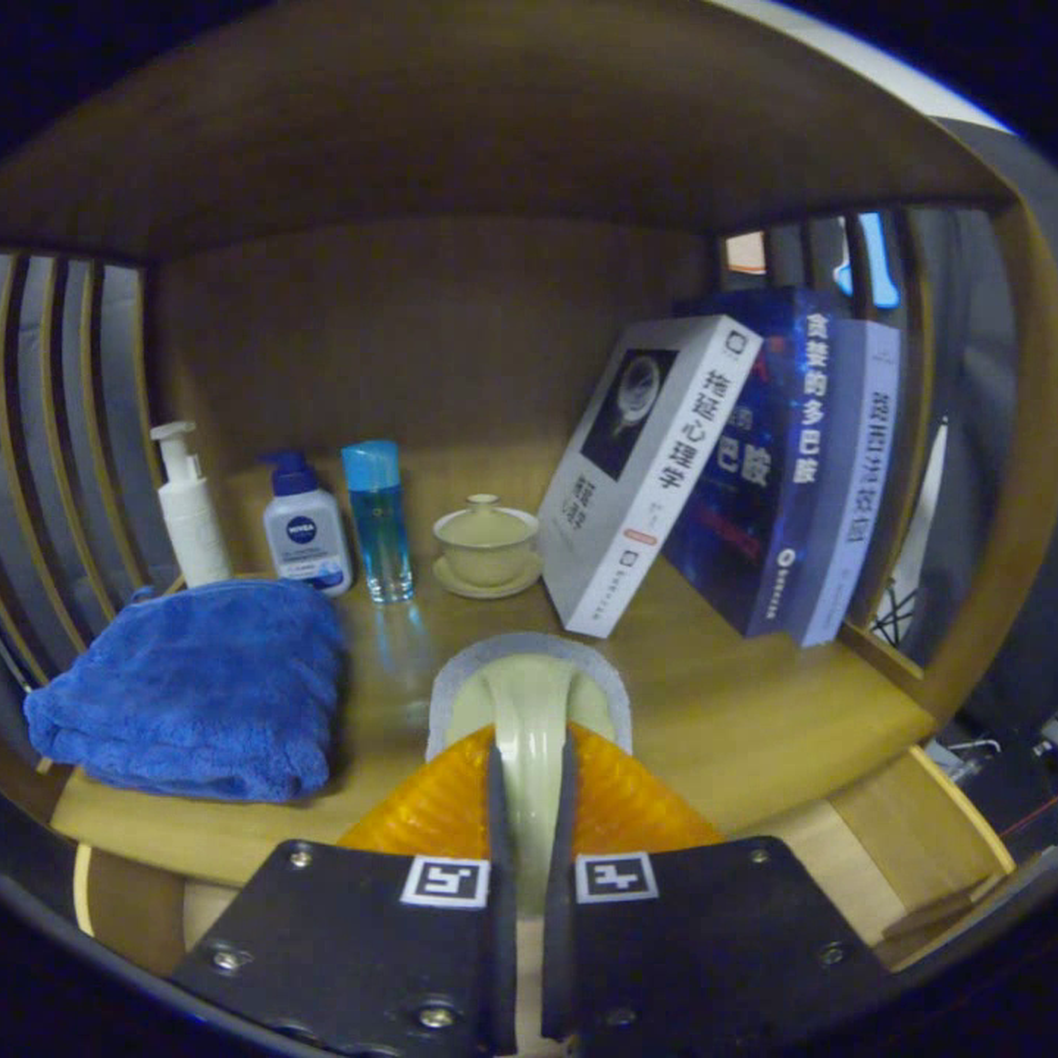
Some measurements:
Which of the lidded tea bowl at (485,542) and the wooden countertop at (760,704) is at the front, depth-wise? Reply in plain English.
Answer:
The wooden countertop is in front.
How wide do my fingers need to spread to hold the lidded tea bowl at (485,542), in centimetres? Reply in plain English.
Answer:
Around 7.2 centimetres across.
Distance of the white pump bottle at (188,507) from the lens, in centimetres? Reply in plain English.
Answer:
The white pump bottle at (188,507) sits about 30.1 centimetres away.
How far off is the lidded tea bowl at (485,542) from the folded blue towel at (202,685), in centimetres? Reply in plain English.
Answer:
The distance is about 22.0 centimetres.
